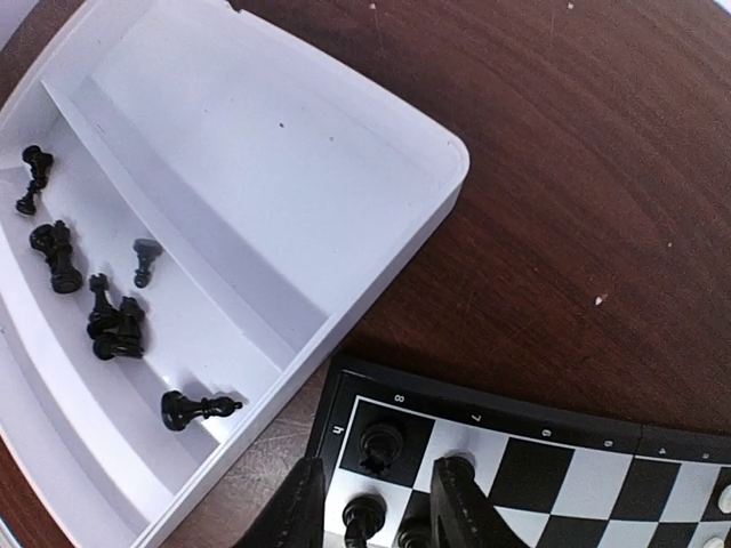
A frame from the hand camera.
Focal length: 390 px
> Along the gripper's pointing direction, how far is the fingertip plane from the white partitioned plastic tray at <201, 131>?
A) 8.8 cm
B) 13.7 cm
B
> Which direction, left or right, aligns the end effector with the white partitioned plastic tray at <201, 131>?
A) left
B) right
A
> Are the gripper fingertips closer than 21 cm to the board at <575, 480>?
A) Yes
B) No
A
> Which direction, up or down in its own view, must the hand go to point right at the white partitioned plastic tray at <201, 131>?
A) down
B) up
B
